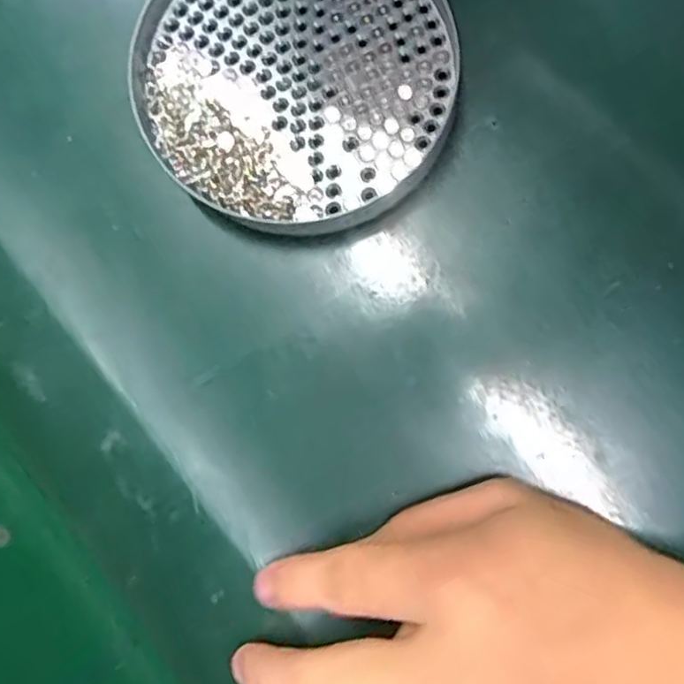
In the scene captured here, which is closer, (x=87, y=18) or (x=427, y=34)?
(x=427, y=34)

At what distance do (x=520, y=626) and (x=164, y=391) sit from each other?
0.141 meters

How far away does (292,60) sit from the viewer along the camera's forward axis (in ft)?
0.822

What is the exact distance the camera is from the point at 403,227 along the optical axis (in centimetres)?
26.0

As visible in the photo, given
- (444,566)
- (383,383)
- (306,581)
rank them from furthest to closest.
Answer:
(383,383) > (306,581) > (444,566)

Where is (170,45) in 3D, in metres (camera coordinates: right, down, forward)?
(-0.062, -0.109, 0.256)

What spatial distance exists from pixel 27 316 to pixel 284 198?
0.101 metres

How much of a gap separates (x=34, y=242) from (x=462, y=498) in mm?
177

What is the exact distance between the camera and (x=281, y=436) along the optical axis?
253mm

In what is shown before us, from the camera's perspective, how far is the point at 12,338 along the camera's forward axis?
0.263 m

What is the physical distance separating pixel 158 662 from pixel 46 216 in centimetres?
16.1

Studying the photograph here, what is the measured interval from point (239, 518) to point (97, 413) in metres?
0.062

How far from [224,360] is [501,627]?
130 millimetres

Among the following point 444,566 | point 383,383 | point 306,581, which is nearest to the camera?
point 444,566

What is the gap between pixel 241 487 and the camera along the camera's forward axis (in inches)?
9.79

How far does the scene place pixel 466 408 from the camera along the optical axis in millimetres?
249

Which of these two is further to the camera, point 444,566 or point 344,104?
point 344,104

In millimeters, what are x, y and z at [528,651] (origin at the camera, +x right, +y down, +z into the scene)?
(50, 81, 185)

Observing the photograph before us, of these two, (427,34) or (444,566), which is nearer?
(444,566)

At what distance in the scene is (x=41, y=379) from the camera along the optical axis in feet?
0.857

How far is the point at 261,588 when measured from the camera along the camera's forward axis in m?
0.241

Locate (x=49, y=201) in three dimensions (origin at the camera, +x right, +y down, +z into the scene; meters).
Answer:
(-0.106, -0.052, 0.268)

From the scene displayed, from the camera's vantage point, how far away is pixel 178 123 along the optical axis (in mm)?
251
